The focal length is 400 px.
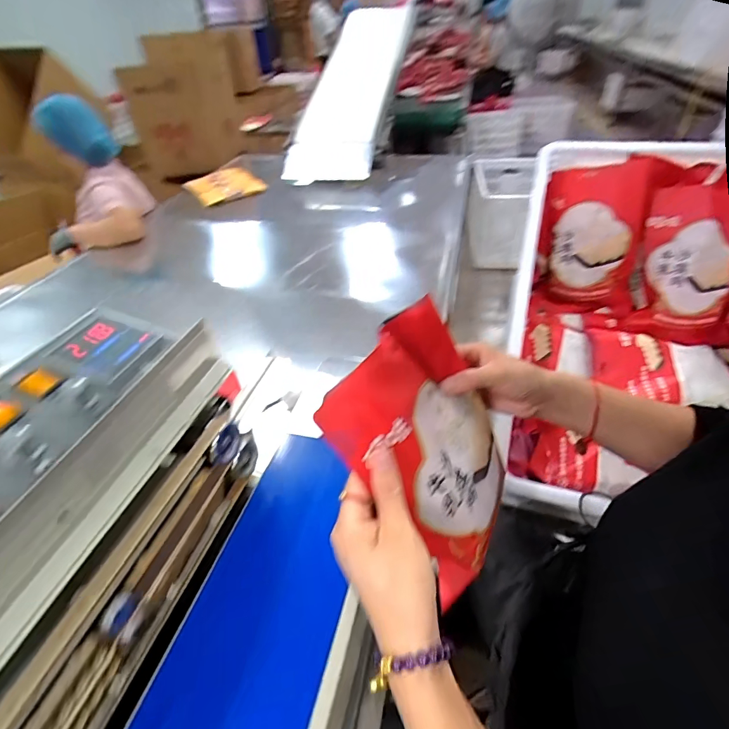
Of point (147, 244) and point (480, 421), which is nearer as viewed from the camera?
point (480, 421)

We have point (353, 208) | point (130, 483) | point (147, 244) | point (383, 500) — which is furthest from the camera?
point (353, 208)

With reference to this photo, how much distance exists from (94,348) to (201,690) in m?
0.315

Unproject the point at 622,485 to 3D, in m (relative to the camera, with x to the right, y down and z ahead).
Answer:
(0.398, 0.186, 0.613)

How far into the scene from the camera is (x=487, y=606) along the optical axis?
0.529 m

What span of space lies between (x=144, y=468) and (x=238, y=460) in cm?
13.7

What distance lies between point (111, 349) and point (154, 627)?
257 mm

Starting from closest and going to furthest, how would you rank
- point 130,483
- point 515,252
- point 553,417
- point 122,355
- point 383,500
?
1. point 383,500
2. point 130,483
3. point 122,355
4. point 553,417
5. point 515,252

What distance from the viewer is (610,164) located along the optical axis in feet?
2.465

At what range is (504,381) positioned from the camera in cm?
39.4

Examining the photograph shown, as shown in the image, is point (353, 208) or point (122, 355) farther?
point (353, 208)

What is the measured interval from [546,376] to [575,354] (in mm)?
365

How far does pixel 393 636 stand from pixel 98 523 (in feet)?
0.757

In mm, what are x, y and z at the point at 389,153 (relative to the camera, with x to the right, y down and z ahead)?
(127, -1073, 2016)

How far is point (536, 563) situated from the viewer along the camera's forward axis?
1.681 ft

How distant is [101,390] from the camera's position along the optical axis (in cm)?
34.9

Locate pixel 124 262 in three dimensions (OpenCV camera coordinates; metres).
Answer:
(-0.855, -0.365, 1.416)

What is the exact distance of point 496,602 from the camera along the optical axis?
52.4cm

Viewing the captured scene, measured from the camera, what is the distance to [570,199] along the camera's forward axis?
0.774 meters

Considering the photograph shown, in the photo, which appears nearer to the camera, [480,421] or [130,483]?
[130,483]

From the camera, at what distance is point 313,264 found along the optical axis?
120.9cm

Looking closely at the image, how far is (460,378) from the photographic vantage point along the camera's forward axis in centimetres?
39.1

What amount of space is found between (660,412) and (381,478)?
31.5 centimetres
